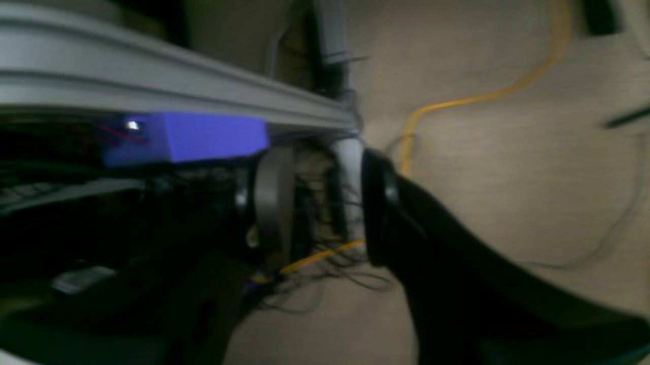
[request] Please tell me the depth of the blue box at pixel 188,137 as seen from the camera.
[reply] Maybe 9.2 in.
[request] Please tell me the depth of the spot at 350,327 as seen from the camera.
[reply] Maybe 36.3 in.
[request] Please tell me the depth of the spot at 204,106 as seen from the camera.
[reply] Maybe 10.2 in.
[request] Please tell me the depth of the spot at 279,111 as seen from the camera.
[reply] Maybe 14.4 in.
